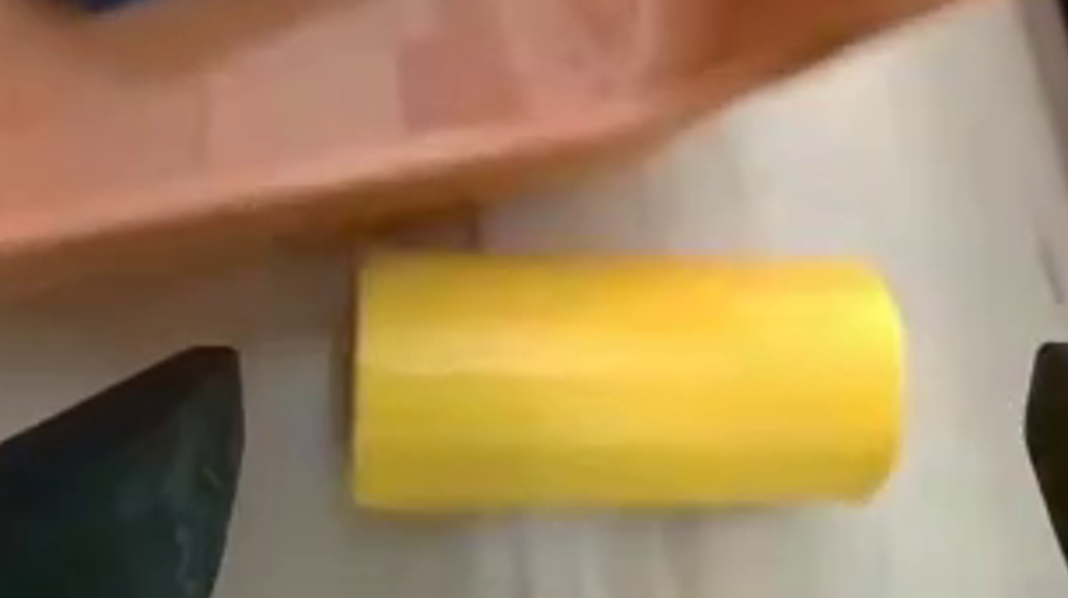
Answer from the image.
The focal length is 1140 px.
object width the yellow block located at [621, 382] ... 30 mm
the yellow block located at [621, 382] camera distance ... 129 mm
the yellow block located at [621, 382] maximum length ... 65 mm
